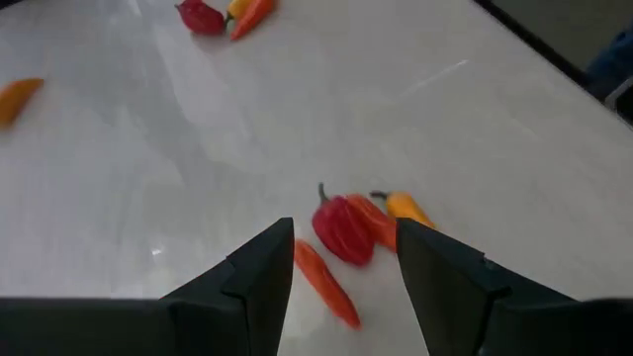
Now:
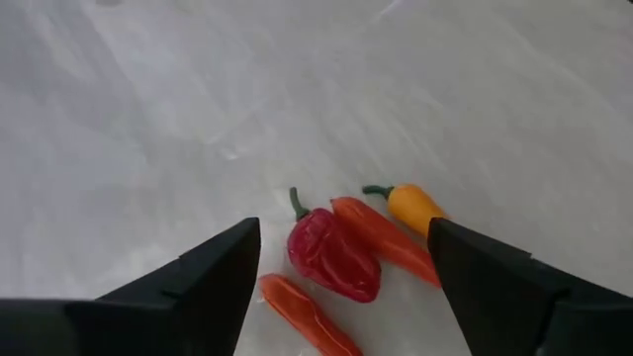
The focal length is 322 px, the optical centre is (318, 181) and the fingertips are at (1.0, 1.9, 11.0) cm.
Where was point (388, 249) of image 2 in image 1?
[381, 233]
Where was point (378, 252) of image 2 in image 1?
[374, 234]
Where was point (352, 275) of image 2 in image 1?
[355, 245]
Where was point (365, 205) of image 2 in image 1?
[370, 201]
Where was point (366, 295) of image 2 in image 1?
[362, 260]
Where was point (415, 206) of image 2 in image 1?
[404, 206]
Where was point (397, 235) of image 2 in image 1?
[388, 223]
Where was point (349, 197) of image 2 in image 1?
[359, 194]
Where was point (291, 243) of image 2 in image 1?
[315, 218]
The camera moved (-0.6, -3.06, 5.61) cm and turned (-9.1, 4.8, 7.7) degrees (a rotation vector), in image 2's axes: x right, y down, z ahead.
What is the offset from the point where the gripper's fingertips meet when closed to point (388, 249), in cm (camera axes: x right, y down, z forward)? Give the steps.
In image 1: (381, 233)
Lens distortion: small
With the camera's turn undone = (381, 233) rotated by (9.1, -4.8, -7.7) degrees = (356, 174)
Shift in y = 174 - 249 = -75 px
Pixels from centre = 174 - 181 = -7 px
Depth = (focal length × move down - pixels from centre × move ahead) / shift = (322 × (-3.06) - (-7) × 5.61) / (-75) = (-985.32 - (-39.27)) / (-75) = -946.05 / (-75) = 12.6 cm
Right of the camera = (x - centre x) × depth / focal length = (388 - 318) × 12.6 / 322 = 2.7 cm
Down from the camera = (y - centre y) × depth / focal length = (249 - 181) × 12.6 / 322 = 2.7 cm
Offset = (right, down, depth) - fingertips = (2.7, 2.7, 12.6) - (1.0, 1.9, 11.0) = (1.7, 0.8, 1.6) cm
Is that point where the fingertips would close? maybe
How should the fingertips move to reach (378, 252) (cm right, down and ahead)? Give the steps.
In image 1: (374, 234)
Lens distortion: small
With the camera's turn undone = (374, 234) rotated by (9.1, -4.8, -7.7) degrees = (349, 176)
Shift in y = 176 - 252 = -76 px
Pixels from centre = 176 - 181 = -5 px
Depth = (focal length × move down - pixels from centre × move ahead) / shift = (322 × (-3.06) - (-5) × 5.61) / (-76) = (-985.32 - (-28.05)) / (-76) = -957.27 / (-76) = 12.6 cm
Right of the camera = (x - centre x) × depth / focal length = (378 - 318) × 12.6 / 322 = 2.3 cm
Down from the camera = (y - centre y) × depth / focal length = (252 - 181) × 12.6 / 322 = 2.8 cm
Offset = (right, down, depth) - fingertips = (2.3, 2.8, 12.6) - (1.0, 1.9, 11.0) = (1.3, 0.9, 1.6) cm
Is that point where the fingertips would close? maybe
